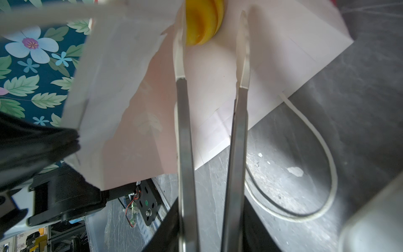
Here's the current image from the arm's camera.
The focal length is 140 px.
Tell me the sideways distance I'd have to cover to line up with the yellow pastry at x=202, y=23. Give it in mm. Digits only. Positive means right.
-7
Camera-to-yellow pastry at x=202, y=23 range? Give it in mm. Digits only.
164
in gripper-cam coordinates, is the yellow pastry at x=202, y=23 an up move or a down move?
up
